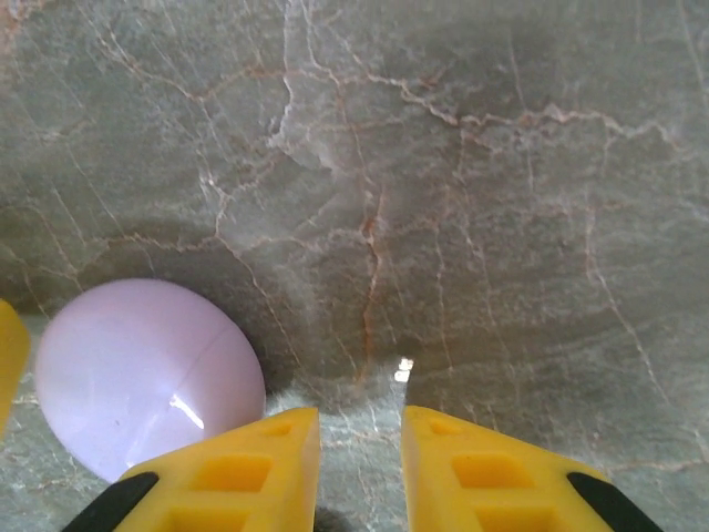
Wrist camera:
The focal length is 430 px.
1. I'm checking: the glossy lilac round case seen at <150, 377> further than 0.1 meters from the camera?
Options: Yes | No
No
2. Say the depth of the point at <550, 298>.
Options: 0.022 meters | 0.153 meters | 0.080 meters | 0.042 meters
0.080 meters
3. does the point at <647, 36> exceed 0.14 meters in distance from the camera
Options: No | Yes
No
